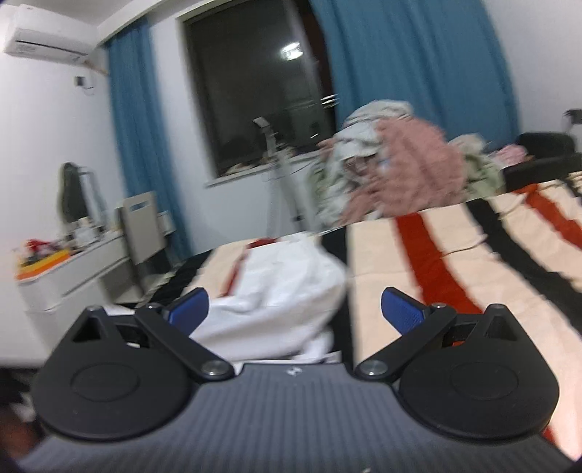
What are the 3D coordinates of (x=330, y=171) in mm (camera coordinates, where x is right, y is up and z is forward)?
(179, 281, 1376)

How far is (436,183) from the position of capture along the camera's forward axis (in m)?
1.111

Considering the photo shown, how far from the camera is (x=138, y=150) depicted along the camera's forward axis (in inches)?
70.82

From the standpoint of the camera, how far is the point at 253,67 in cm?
176.2

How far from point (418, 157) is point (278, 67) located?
126.8cm

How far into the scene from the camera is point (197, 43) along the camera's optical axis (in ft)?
5.677

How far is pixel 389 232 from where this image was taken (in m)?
0.641

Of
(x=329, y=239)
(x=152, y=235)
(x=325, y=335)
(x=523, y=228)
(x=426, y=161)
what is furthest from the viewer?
(x=152, y=235)

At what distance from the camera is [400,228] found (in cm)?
64.0

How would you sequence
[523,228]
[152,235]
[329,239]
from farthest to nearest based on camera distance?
[152,235]
[329,239]
[523,228]

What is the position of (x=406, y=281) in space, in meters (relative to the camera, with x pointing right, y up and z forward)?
(0.197, -0.097, 0.445)

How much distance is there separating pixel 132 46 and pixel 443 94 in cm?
245.0

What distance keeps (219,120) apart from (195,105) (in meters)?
0.221

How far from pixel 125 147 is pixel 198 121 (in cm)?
64.4

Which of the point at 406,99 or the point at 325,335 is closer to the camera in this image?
the point at 325,335

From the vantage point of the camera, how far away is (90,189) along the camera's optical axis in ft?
4.897

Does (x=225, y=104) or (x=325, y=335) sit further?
(x=225, y=104)

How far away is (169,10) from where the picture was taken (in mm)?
1574

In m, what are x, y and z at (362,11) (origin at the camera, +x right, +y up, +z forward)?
(0.462, 1.476, 1.384)

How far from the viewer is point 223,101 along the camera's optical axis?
185.4cm

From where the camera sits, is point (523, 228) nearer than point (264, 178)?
Yes

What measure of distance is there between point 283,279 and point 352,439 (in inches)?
16.87

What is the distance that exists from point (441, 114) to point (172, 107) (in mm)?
1969
